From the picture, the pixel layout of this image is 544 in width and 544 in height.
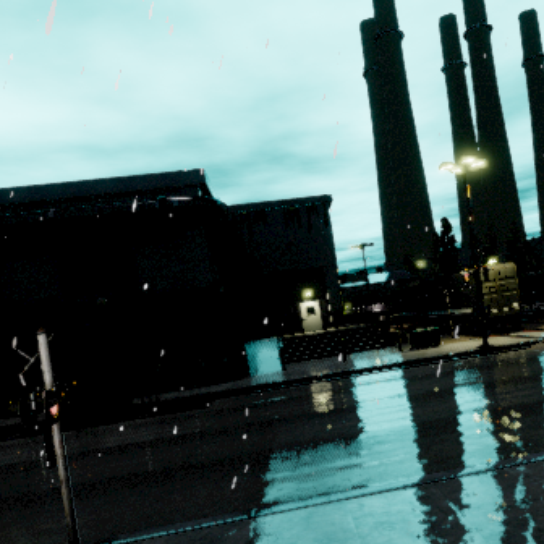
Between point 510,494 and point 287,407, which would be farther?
point 287,407

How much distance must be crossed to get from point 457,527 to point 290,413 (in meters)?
10.7

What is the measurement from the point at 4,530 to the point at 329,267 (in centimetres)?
3351

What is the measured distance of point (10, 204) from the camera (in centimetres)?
2759

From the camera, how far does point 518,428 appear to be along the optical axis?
9574 mm

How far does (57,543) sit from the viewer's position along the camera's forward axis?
8188 mm

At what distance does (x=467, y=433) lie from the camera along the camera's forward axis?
9.94 metres

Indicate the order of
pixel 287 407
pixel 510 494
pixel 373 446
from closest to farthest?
pixel 510 494, pixel 373 446, pixel 287 407

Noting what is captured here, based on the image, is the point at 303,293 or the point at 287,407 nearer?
the point at 287,407

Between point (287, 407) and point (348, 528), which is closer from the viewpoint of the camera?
point (348, 528)

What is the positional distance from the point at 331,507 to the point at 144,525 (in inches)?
127

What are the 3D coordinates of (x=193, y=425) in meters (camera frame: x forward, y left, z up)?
(16.72, 2.38, -4.95)

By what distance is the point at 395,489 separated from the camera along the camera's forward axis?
6.83m

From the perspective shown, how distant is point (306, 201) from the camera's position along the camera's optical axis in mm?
57423

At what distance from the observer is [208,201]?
2699cm

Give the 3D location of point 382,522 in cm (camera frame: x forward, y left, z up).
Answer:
(586, -134, -303)

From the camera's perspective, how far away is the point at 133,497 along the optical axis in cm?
984

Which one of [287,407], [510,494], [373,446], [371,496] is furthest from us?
[287,407]

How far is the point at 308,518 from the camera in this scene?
6.44 meters

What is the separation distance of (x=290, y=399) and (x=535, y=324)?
20.3 meters

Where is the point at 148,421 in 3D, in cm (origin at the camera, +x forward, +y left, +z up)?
(1905, 425, -545)

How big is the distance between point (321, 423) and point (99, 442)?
7172 mm

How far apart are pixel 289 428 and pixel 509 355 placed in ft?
39.5
